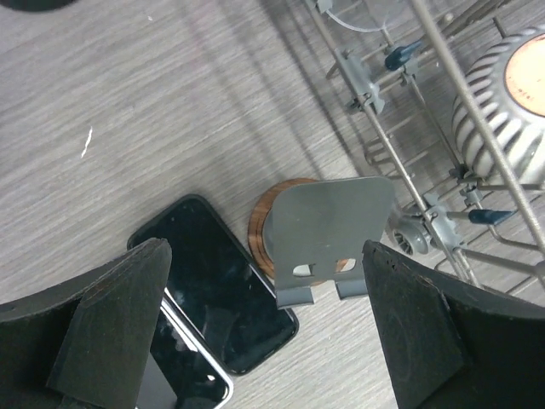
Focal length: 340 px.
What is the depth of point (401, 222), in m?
0.276
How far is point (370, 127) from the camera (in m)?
0.293
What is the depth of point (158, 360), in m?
0.271
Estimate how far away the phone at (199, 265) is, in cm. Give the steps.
Real span ≈ 14.9 cm
Edge pixels: (159, 213), (268, 355)
Apparent span = √((268 - 159)² + (355 - 213)²) = 179 px
Depth = focal length × real span / apparent span = 340 × 14.9 / 179 = 28.3 cm
